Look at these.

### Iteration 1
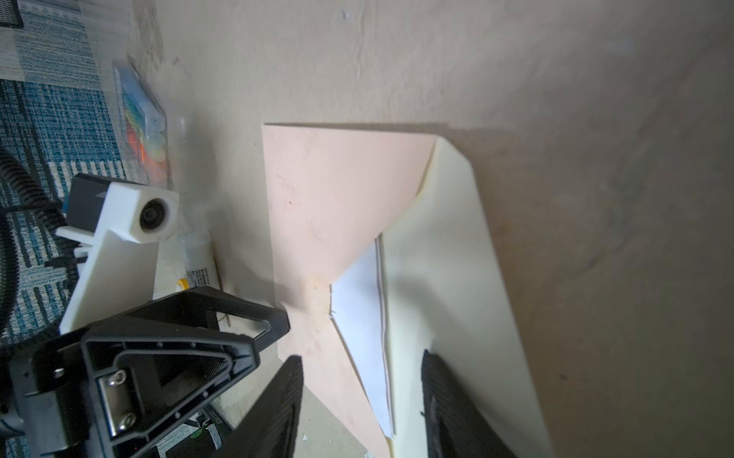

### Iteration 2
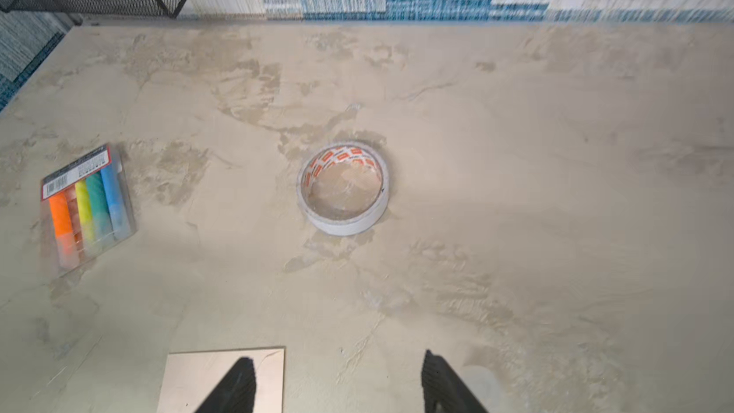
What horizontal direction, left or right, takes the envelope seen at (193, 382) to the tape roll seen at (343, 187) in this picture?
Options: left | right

right

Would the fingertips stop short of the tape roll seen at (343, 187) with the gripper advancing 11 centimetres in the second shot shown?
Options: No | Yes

Yes

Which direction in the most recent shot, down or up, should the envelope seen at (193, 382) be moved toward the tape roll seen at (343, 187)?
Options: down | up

up

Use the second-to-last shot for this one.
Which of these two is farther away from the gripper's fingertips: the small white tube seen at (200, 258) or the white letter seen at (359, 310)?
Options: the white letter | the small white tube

the small white tube

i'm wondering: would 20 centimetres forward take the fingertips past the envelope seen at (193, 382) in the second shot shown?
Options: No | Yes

Yes

